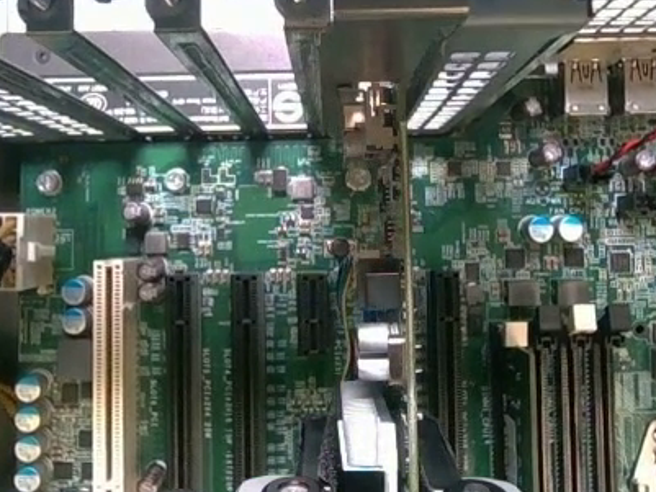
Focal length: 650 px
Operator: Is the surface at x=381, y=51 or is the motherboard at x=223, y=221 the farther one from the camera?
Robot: The motherboard at x=223, y=221 is further away.
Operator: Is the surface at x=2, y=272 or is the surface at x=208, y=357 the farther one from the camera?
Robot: The surface at x=208, y=357 is further away.
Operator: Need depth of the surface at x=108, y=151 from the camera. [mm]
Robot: It's roughly 208 mm from the lens.
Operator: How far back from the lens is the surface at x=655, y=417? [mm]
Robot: 207 mm, roughly.
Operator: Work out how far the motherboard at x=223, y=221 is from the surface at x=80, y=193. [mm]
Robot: About 48 mm.
